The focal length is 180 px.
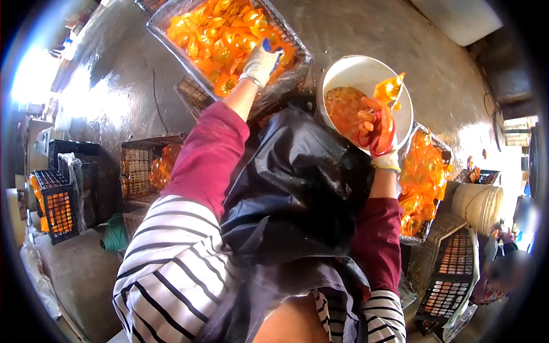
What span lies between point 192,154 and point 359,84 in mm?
620

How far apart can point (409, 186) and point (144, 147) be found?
1290 millimetres

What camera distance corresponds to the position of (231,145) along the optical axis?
28.2 cm

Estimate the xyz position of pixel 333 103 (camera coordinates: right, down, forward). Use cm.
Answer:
(22.0, -24.2, 62.2)

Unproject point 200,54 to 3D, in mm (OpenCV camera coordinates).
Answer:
(-230, -343, 422)

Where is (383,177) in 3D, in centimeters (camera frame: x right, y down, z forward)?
(22.2, 2.2, 31.4)

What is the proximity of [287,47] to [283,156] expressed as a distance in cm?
37.9

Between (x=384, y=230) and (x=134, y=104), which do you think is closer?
(x=384, y=230)

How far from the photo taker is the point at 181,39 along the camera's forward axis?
36.4 cm

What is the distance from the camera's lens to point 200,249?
0.461 ft

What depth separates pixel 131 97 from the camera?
839 mm

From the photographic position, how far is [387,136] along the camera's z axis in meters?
0.311

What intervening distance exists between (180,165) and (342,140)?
0.343 metres

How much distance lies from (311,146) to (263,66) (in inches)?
8.08

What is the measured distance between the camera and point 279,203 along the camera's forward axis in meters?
0.367

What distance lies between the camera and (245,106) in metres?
0.319

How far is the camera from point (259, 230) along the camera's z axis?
0.204 meters

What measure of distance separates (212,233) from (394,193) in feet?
1.142

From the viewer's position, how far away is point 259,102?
482 millimetres
